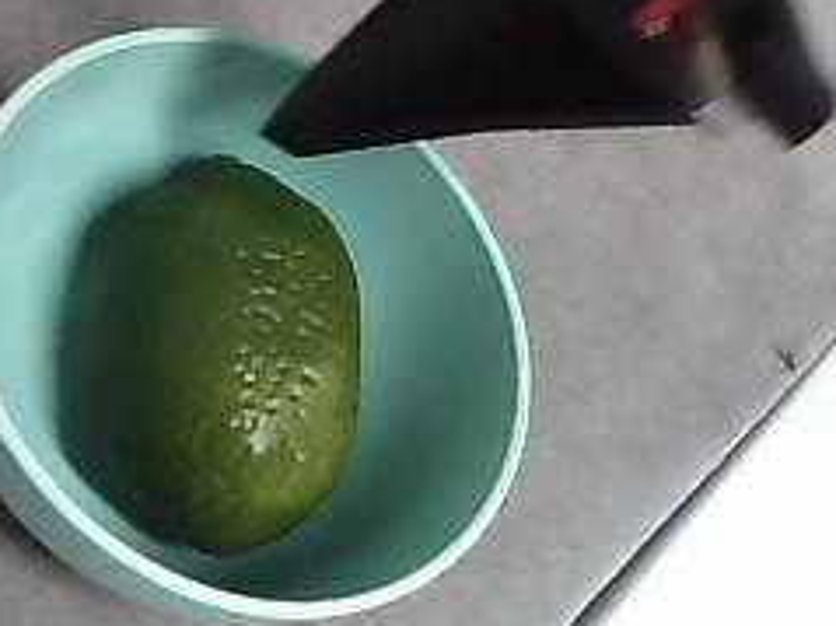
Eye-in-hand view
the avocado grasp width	5 cm
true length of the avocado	8 cm
